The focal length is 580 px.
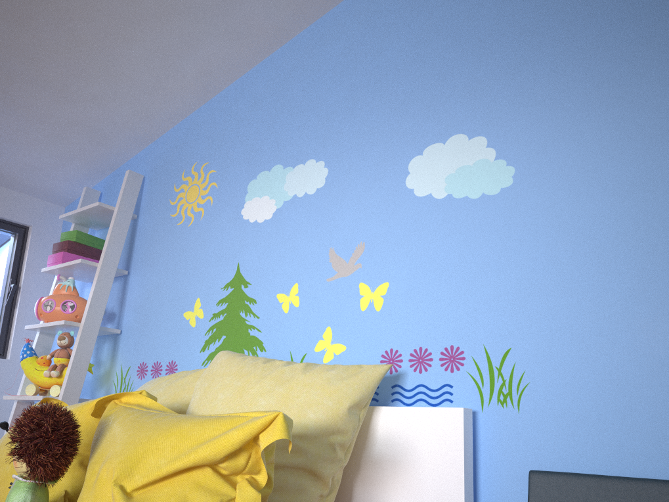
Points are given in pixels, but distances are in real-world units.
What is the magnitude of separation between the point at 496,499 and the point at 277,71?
5.71 ft

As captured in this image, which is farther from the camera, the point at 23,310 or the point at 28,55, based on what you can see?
the point at 23,310

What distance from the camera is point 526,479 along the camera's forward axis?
1.36 m

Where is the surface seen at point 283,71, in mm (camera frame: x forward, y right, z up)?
(2318, -198, 701)

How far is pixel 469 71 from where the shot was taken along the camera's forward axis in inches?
69.9

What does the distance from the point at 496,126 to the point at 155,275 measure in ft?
5.11

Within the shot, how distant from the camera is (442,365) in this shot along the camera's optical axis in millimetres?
1575

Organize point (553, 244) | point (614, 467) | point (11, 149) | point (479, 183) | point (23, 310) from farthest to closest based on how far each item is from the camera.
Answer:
point (23, 310) > point (11, 149) > point (479, 183) > point (553, 244) > point (614, 467)

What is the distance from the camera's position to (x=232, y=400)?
4.97 feet

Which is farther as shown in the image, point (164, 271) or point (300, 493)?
point (164, 271)

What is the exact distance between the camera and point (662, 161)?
4.50 ft

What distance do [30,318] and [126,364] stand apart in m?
0.81

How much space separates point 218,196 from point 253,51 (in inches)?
23.3

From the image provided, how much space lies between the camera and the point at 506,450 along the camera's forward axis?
1.41 m

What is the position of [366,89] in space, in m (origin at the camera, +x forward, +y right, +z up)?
(2.02, 0.11, 0.55)

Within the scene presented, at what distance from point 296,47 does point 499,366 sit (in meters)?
1.48

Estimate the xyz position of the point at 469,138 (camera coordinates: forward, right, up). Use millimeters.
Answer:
(1716, 392, 327)

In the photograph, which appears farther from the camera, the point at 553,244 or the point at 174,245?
the point at 174,245

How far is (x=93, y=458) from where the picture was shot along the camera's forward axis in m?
1.26

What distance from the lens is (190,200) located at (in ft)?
8.15

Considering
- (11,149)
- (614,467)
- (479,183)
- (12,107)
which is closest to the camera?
(614,467)

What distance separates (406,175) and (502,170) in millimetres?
314

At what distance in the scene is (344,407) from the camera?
1454mm
